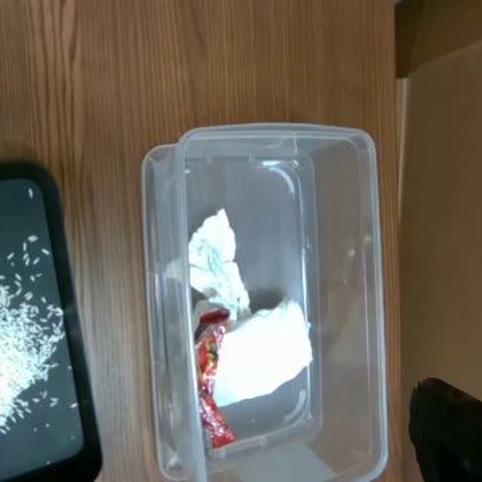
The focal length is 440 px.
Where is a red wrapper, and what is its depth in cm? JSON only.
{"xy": [214, 320], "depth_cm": 37.9}
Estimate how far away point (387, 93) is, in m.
0.530
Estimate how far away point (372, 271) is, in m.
0.397
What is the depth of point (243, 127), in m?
0.328
